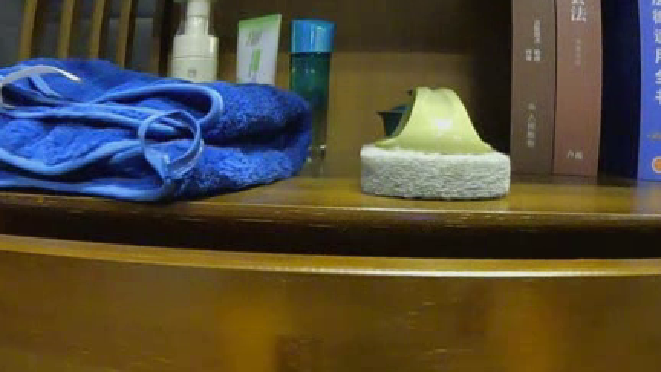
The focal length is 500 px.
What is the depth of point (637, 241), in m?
0.193
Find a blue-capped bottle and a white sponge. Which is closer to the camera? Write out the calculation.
Blue-capped bottle: at (306, 29), depth ≈ 40.2 cm
White sponge: at (416, 175), depth ≈ 21.5 cm
Depths: 21.5 < 40.2
Closer to the camera: white sponge
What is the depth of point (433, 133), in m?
0.223
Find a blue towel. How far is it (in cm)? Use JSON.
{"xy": [117, 121], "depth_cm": 19.0}
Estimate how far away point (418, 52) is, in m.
0.512
